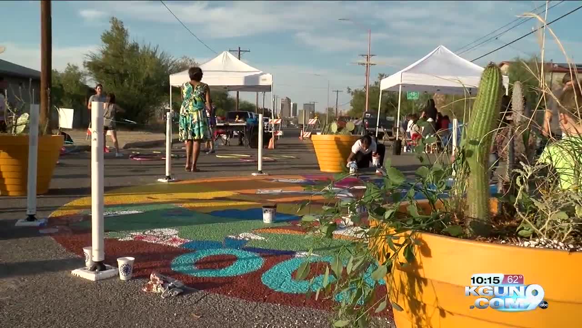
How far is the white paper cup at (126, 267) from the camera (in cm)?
313.1
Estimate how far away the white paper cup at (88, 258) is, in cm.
325.2
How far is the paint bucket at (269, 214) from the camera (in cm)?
480.9
